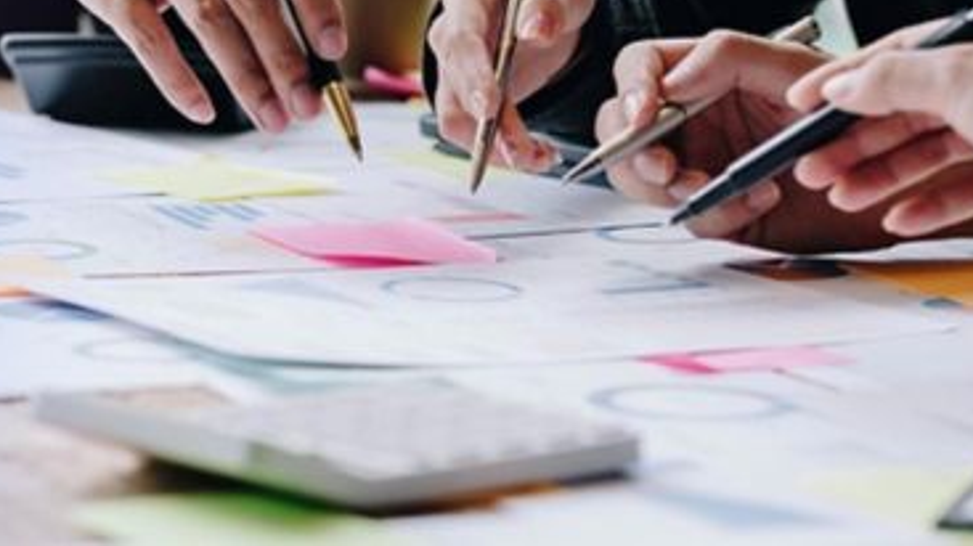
3D dist the gold pen at (672, 117) to the white calculator at (356, 438): 35.6 cm
the gold pen at (672, 117) grip opening: 0.9 cm
bigger of the white calculator and the yellow sticky note at (221, 181): The white calculator
